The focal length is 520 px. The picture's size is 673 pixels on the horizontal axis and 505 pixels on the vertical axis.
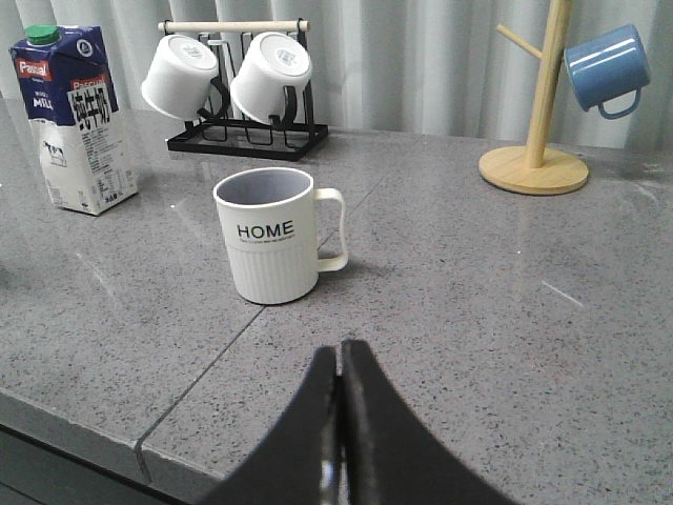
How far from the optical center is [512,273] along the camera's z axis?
0.470 m

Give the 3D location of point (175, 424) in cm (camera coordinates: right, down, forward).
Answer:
(-10.4, 12.1, 34.2)

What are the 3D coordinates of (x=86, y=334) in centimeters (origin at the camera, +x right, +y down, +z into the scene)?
(-20.2, 7.7, 42.8)

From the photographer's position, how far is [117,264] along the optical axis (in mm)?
520

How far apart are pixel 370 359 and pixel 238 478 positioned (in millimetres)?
42

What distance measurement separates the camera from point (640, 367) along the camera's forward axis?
364 mm

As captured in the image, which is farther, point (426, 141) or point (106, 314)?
point (426, 141)

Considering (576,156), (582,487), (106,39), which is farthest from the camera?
(106,39)

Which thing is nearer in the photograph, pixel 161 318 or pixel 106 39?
pixel 161 318

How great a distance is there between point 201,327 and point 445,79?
21.74 inches

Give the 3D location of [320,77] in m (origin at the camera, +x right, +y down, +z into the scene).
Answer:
(-0.022, -0.271, 0.863)

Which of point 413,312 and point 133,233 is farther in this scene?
point 133,233

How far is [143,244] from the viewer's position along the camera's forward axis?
1.814 ft

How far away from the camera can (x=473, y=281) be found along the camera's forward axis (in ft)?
1.517

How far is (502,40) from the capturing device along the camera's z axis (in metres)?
0.737

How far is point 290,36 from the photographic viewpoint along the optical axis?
708 mm

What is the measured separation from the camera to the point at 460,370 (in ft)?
1.211

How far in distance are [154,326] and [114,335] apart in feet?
0.102

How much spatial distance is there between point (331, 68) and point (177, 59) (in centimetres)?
26.5

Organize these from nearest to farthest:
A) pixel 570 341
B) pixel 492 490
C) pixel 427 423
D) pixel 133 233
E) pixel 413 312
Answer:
pixel 492 490, pixel 427 423, pixel 570 341, pixel 413 312, pixel 133 233

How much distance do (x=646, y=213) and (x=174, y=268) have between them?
494mm

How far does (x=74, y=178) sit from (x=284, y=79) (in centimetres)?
27.4

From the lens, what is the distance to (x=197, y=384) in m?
0.372
